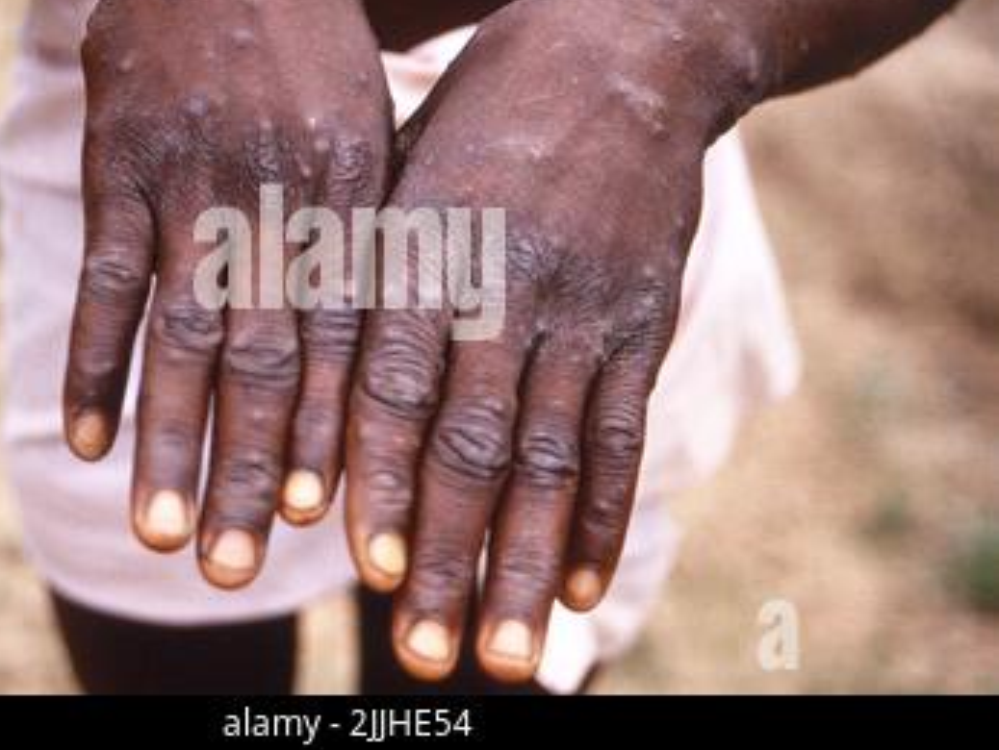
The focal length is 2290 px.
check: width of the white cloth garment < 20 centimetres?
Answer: nope
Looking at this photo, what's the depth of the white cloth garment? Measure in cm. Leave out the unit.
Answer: 74.6
